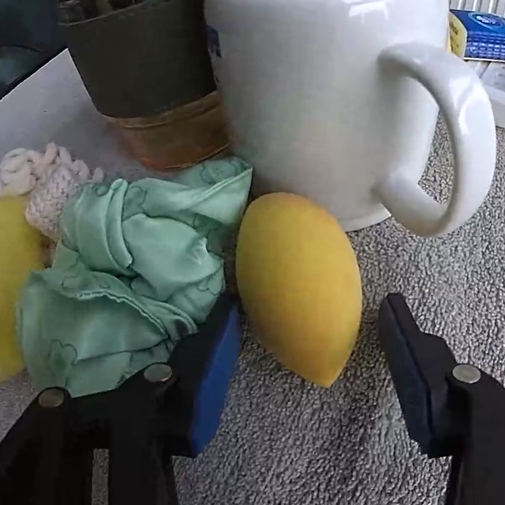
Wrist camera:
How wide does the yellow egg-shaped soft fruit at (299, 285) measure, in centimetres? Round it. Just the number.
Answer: 4
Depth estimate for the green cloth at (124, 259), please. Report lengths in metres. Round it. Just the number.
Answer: 0.10
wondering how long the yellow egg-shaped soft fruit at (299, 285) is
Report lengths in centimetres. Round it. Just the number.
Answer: 6
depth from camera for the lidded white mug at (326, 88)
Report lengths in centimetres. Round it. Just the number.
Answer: 10
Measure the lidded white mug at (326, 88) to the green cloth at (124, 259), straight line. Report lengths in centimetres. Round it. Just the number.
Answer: 8
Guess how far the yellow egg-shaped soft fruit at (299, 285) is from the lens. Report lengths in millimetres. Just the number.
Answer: 101
